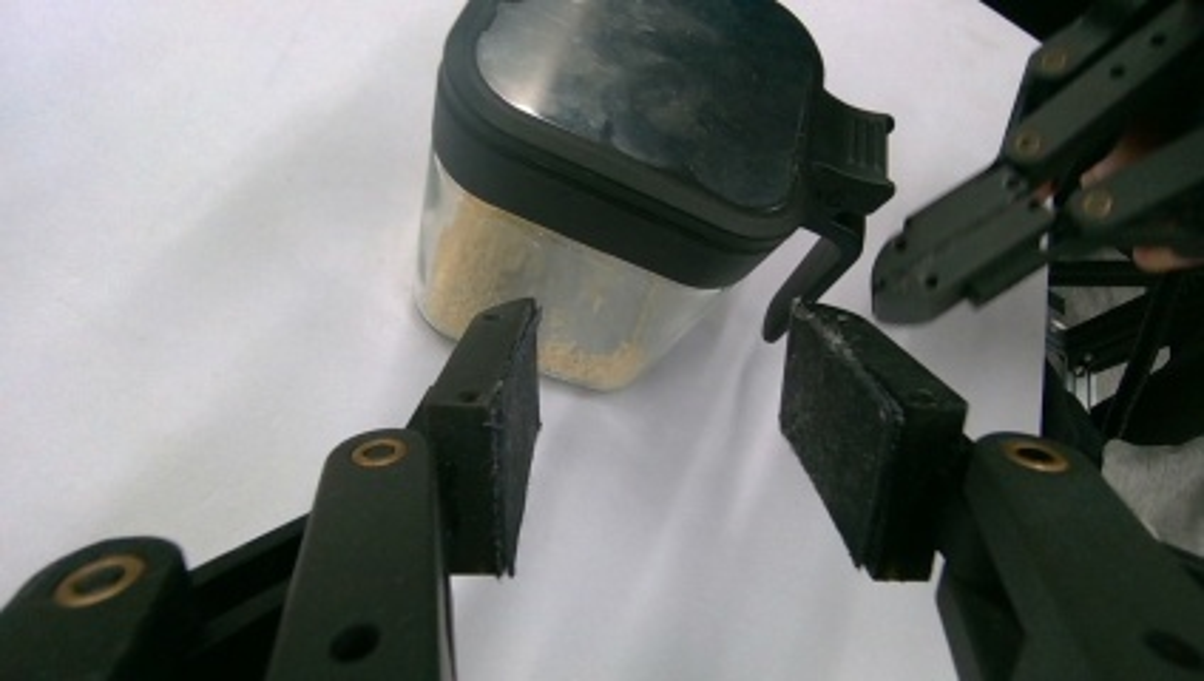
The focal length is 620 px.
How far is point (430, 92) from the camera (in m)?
0.214
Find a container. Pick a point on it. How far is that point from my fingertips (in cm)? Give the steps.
Where the fingertips would meet: pixel (656, 351), depth ≈ 11.2 cm
Container: pixel (637, 163), depth ≈ 10.7 cm
Forward = object depth - fingertip depth = 10.7 - 11.2 = -0.5 cm
Right of the fingertips ≈ -0.4 cm
Down from the fingertips ≈ -3.3 cm
Distance = sqrt(forward^2 + right^2 + down^2) = sqrt((-0.5)^2 + (-0.4)^2 + (-3.3)^2) = 3.4 cm
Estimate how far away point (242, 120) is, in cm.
18.6
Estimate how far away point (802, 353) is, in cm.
9.9
